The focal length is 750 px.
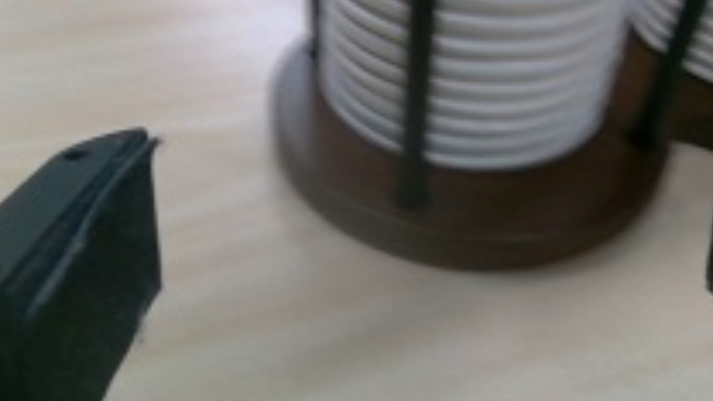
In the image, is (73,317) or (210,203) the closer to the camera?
(73,317)

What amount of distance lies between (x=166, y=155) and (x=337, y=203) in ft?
0.177

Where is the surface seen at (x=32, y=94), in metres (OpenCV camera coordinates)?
(-0.095, -0.031, 0.217)

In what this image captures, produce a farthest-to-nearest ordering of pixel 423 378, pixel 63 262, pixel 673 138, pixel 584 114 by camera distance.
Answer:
pixel 673 138
pixel 584 114
pixel 423 378
pixel 63 262

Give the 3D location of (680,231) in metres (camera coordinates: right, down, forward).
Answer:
(0.079, 0.007, 0.182)

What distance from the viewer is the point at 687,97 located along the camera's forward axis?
0.204 meters

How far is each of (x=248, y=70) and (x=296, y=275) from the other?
0.085m

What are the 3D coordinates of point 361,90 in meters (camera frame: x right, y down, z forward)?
(0.001, -0.026, 0.176)

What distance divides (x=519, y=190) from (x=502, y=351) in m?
0.038

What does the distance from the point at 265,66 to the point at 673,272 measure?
130 mm

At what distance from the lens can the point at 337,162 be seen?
0.179 metres

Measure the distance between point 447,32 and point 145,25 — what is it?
0.432ft

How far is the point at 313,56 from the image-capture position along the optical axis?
204 millimetres

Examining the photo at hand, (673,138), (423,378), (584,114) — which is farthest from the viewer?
(673,138)

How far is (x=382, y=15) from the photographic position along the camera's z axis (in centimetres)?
15.8

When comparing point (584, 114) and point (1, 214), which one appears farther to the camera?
point (584, 114)

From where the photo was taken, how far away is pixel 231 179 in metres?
0.192

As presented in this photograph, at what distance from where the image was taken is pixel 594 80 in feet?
0.565

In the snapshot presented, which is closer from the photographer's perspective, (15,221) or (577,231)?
(15,221)

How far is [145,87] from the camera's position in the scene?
0.220 metres

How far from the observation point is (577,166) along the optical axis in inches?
7.10

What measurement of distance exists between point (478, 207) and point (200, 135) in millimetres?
81

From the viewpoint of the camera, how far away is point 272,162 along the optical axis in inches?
7.77
